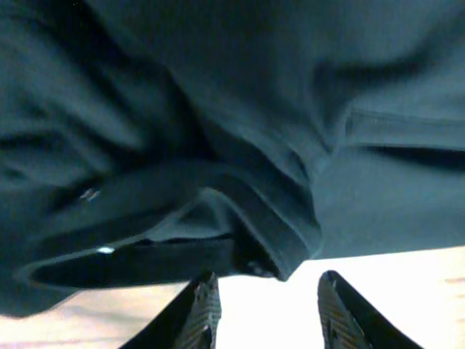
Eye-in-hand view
<question>By how much, and which way, is the black fabric at <226, 135> off to the side of the gripper? Answer in m. Answer in a sentence.</question>
<answer>Relative to the jaws, the side-to-side position of the black fabric at <226, 135> is 0.019 m left.</answer>
<question>Going by the picture from the wrist, should the gripper shift up or shift down to point at the black fabric at <226, 135>? Answer in a sentence.</question>
<answer>In the camera picture, the jaws need to travel toward the black fabric at <226, 135> by going up.</answer>
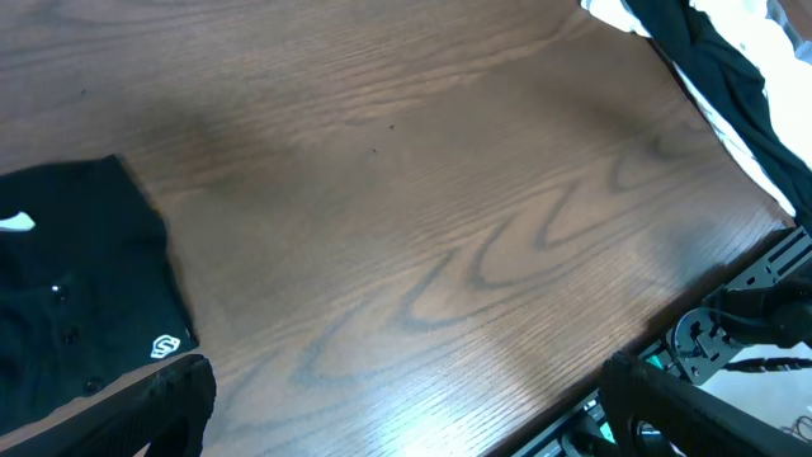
<question>By how much, and which way, is the black fabric at <91, 304> off to the side of the gripper? Answer in m. Answer in a sentence.</question>
<answer>Relative to the jaws, the side-to-side position of the black fabric at <91, 304> is 0.265 m left.</answer>
